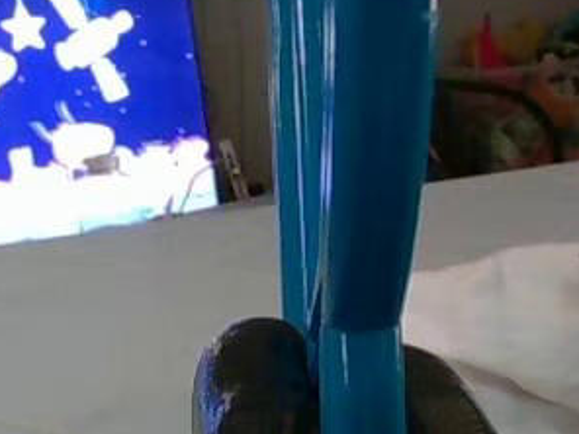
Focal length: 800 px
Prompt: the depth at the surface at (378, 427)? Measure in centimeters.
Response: 6.0cm

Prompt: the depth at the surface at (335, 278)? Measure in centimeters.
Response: 6.1cm

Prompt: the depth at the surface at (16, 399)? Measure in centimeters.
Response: 40.0cm

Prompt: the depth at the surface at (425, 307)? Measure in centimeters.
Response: 34.9cm

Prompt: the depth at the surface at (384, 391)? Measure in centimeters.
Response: 6.1cm

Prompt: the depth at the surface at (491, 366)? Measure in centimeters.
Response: 31.9cm

